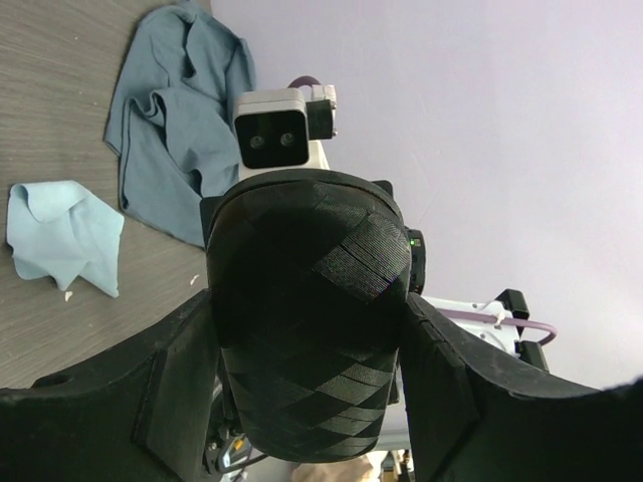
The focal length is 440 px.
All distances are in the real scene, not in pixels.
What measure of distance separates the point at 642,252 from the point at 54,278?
914 millimetres

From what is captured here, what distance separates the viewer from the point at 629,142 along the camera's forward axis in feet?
2.526

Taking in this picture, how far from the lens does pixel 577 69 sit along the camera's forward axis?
0.765m

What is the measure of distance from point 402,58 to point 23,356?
2.452ft

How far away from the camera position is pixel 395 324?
13.2cm

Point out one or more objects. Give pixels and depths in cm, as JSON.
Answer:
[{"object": "black case", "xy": [309, 302], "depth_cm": 12.3}]

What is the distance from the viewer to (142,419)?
0.080 meters

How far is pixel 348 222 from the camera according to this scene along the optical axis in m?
0.118

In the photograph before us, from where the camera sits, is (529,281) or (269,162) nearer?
(269,162)

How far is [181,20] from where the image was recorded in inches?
26.14

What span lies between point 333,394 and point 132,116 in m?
0.464

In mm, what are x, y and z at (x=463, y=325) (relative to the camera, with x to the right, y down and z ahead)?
(140, 84, 431)

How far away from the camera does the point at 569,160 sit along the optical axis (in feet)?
2.588

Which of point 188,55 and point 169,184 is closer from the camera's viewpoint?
point 169,184

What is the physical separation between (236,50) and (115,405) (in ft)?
2.664

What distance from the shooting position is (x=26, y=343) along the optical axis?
32.1 centimetres

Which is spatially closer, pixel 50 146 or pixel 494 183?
pixel 50 146

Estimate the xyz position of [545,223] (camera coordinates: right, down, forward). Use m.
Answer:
(0.415, -0.033, 0.810)
